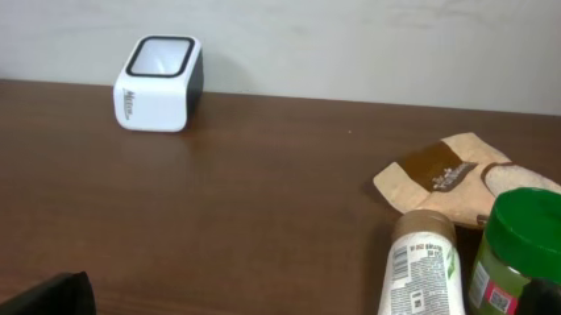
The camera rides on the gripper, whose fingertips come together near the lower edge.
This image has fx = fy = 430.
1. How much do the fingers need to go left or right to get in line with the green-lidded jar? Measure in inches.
It's 5.8 inches to the right.
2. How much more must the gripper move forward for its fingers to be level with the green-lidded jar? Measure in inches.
I'd say 5.3 inches.
